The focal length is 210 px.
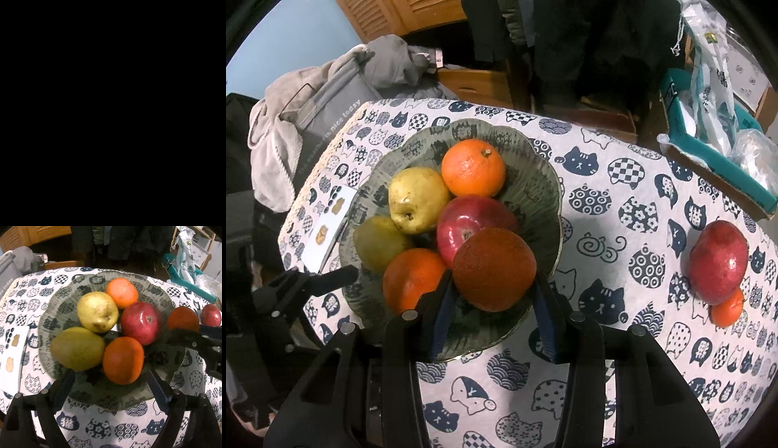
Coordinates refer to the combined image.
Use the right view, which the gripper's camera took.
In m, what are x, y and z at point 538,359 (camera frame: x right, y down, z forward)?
(0.038, 0.111, 0.144)

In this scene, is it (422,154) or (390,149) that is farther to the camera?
(390,149)

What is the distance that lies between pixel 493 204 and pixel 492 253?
0.07m

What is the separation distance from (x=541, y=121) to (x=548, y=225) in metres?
0.15

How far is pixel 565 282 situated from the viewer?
0.17 metres

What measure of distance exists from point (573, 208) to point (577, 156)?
2.51 inches

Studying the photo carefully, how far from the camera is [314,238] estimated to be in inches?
10.68

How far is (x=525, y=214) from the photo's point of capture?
20.3 centimetres

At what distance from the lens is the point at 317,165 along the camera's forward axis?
0.34 m

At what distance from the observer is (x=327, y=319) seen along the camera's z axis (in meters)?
0.21

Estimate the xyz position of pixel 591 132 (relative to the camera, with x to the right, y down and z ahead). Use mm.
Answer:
(114, -104, 212)

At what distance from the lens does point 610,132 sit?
1.529 feet

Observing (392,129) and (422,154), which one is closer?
(422,154)

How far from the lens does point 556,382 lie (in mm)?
128

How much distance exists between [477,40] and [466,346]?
1.956 ft

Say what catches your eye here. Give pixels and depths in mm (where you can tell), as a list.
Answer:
- table (623, 214): 168 mm
- red pomegranate (717, 261)
- small orange (728, 308)
- ribbed grey-green bowl (536, 180): 202 mm
- white card (326, 224): 277 mm

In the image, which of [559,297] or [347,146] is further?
[347,146]

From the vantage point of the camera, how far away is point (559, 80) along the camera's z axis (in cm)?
35.8
